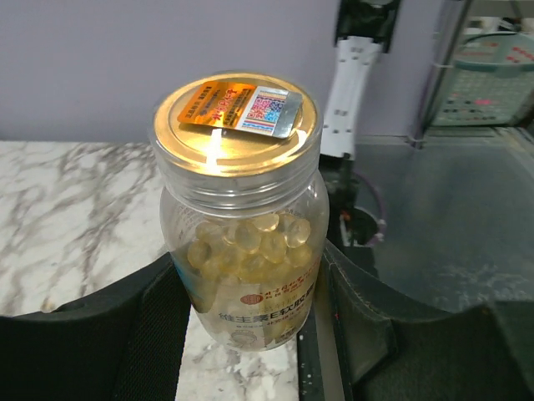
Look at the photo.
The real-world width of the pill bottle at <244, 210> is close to 4.8 centimeters.
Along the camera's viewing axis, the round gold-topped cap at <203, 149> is 6.3 centimeters out.
